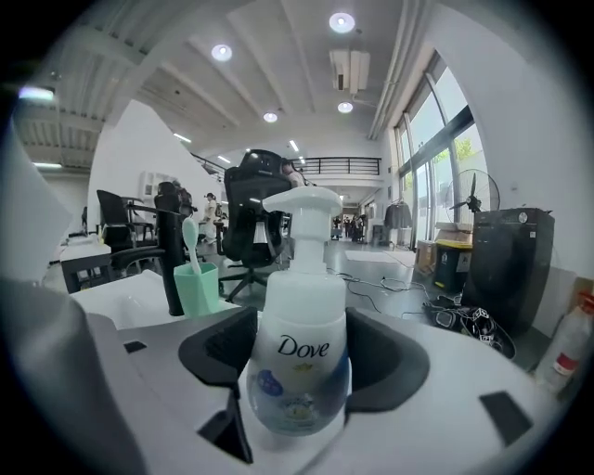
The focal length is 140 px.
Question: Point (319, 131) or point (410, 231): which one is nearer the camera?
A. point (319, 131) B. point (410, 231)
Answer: B

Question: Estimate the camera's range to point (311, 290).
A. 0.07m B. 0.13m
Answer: A

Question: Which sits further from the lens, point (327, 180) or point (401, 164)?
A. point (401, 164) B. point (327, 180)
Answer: B

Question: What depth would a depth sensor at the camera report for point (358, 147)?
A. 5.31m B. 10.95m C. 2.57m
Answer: A

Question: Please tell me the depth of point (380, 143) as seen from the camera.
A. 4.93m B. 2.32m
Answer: A

